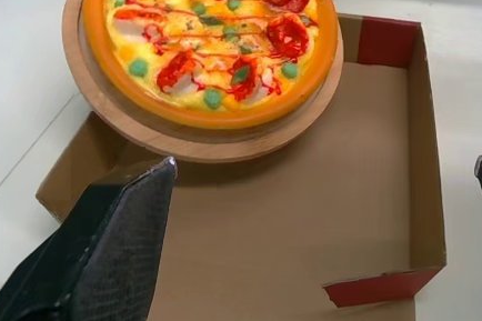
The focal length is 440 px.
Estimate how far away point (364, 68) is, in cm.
37.1
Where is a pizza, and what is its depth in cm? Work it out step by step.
Location: (212, 20)
Edges: (106, 37), (331, 16)
Apparent size = sqrt((331 - 106)^2 + (37 - 16)^2) = 226 px
True size ≈ 14.7 cm
Distance = focal length * true size / apparent size = 440 * 14.7 / 226 = 28.6 cm
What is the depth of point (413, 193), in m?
0.274
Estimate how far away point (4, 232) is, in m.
0.267
